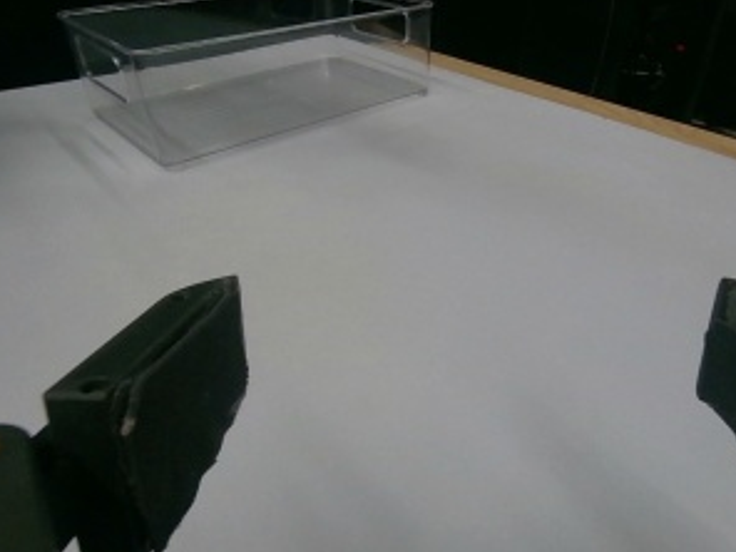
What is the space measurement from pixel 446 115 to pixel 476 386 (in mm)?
298

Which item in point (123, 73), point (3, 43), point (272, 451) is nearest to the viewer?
point (272, 451)

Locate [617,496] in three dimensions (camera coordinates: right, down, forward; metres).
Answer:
(0.082, 0.072, 0.170)

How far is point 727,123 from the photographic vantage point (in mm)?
1254

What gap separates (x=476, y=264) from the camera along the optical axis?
0.278 m

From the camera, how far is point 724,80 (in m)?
1.224

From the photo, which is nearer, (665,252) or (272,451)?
(272,451)

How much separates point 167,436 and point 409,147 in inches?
13.91

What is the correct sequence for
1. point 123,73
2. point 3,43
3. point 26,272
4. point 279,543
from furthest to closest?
1. point 3,43
2. point 123,73
3. point 26,272
4. point 279,543

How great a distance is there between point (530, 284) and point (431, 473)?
118mm

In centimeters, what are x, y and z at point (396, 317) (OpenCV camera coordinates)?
(1.4, 1.9, 24.8)

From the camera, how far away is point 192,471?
76mm

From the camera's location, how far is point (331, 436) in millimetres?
197

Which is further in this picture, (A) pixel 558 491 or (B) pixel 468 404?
(B) pixel 468 404

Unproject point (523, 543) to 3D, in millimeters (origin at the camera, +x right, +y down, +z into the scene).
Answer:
(47, 81, 160)

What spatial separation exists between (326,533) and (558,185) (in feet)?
0.861

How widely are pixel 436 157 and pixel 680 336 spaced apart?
21.3cm

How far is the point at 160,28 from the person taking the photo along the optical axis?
17.37 inches

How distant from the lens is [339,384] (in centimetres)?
21.7

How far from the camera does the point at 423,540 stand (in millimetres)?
163

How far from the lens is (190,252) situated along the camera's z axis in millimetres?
299

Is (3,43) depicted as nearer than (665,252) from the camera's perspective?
No

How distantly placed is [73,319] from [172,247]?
64mm
